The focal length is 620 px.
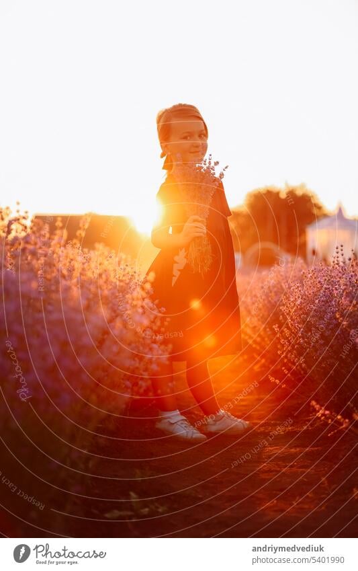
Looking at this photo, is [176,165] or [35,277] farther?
[176,165]

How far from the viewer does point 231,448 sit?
15.1 ft

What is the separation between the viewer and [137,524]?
330 cm

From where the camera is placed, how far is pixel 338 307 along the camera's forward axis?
4.77 m

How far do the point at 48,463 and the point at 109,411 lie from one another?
0.82 m

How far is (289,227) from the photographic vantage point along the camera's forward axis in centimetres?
3866

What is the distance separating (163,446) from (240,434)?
0.71 meters

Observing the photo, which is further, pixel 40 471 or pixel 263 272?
pixel 263 272

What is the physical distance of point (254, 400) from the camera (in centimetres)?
619

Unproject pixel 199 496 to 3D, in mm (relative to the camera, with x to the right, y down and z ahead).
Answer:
(127, 1282, 3775)

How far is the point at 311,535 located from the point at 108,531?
1.08 m

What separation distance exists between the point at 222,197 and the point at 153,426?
6.39ft

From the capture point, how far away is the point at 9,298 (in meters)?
3.09

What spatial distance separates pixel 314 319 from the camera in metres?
4.97

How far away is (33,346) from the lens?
10.1ft

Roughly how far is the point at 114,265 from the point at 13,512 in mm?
1686

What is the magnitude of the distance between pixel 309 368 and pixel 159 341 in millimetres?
1706

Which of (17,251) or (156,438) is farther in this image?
(156,438)

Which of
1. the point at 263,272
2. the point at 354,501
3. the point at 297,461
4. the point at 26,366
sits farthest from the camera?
the point at 263,272

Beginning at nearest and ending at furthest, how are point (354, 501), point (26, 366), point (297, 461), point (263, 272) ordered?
point (26, 366)
point (354, 501)
point (297, 461)
point (263, 272)

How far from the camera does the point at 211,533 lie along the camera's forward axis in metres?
3.28

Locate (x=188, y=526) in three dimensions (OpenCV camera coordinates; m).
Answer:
(0.05, 1.30, 3.35)

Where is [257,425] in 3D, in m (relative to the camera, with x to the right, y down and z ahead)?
(0.66, 1.18, 5.21)
